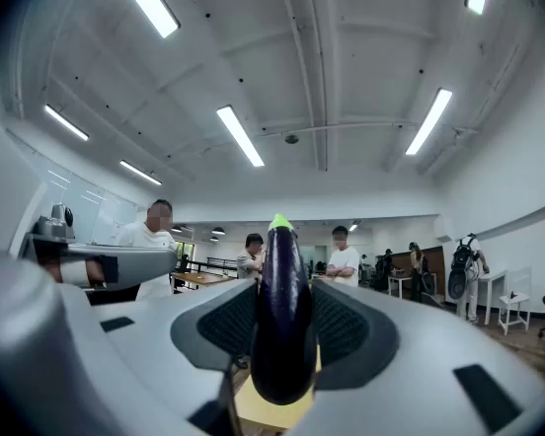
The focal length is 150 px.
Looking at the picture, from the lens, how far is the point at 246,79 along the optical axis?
1.743m

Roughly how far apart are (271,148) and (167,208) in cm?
271.4

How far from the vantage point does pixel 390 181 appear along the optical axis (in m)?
2.965

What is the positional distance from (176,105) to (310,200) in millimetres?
3567

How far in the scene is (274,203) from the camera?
12.292ft

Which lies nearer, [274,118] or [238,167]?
[274,118]

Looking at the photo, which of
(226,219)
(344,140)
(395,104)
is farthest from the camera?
(226,219)

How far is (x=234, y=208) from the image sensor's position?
13.367 feet

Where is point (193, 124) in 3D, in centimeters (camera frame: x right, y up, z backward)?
(-176.4, 197.9, -271.0)

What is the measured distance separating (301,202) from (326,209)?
61.7cm

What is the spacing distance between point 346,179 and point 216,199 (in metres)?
3.658

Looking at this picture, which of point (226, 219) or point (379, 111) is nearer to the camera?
point (379, 111)

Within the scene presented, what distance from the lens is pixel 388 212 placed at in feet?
9.289

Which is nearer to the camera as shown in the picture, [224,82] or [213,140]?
[224,82]

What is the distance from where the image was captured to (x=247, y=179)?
4.179 meters

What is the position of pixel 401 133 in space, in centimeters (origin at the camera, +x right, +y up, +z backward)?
(255.0, 166.4, -207.1)

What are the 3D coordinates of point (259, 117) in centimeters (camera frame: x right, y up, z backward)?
(-28.0, 187.2, -245.4)

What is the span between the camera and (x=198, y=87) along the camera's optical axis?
1.867 meters

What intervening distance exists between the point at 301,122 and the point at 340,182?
5.672 feet

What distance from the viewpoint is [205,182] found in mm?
4659

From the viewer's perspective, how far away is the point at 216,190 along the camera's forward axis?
4.428 metres

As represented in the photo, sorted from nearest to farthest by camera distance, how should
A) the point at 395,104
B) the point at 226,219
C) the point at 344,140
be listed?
the point at 395,104 → the point at 344,140 → the point at 226,219

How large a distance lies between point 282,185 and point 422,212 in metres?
3.553
